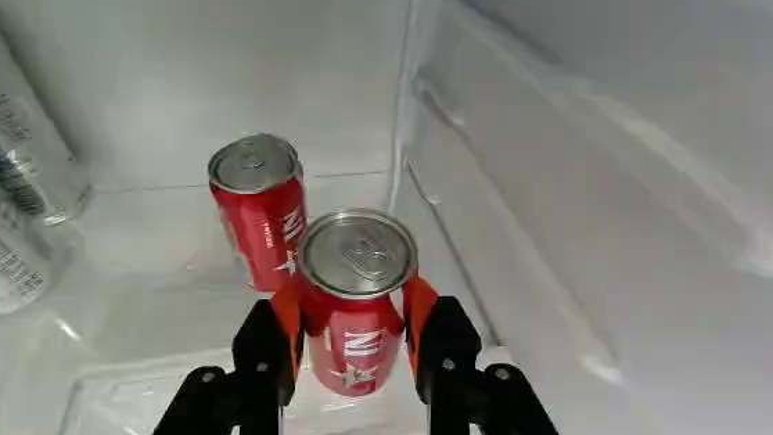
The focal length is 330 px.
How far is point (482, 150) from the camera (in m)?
0.23
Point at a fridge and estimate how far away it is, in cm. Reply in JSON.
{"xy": [531, 69], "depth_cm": 17.9}
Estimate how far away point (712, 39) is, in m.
0.10
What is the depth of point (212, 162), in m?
0.19
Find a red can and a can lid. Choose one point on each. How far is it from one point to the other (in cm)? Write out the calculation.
Red can: pixel (256, 187), depth: about 18.2 cm
Can lid: pixel (261, 161), depth: about 19.4 cm
Gap in the image plane: about 1.7 cm
Depth gap = 19.4 - 18.2 = 1.2 cm
Distance = sqrt(gap in the image plane^2 + depth gap^2) = sqrt(1.7^2 + 1.2^2) = 2.1 cm
